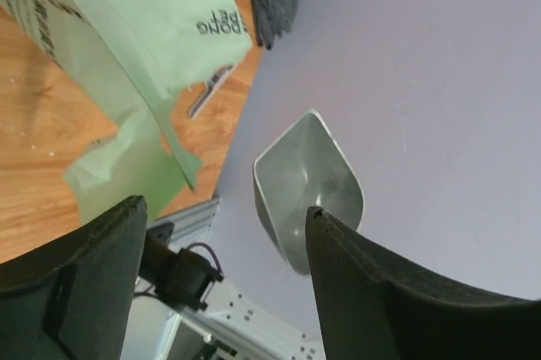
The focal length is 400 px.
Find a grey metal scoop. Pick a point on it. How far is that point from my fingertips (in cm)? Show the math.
Where the fingertips would meet: at (224, 211), depth ≈ 14.9 cm
Grey metal scoop: at (302, 172), depth ≈ 28.6 cm
Ahead = object depth − fingertip depth = 28.6 − 14.9 = 13.7 cm
Right of the fingertips ≈ 5.6 cm
Down from the fingertips ≈ -1.0 cm
Total distance = √(ahead² + right² + down²) = √(13.7² + 5.6² + (-1.0)²) = 14.8 cm
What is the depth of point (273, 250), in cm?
88.8
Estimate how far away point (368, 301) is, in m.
0.08
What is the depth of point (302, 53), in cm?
82.8
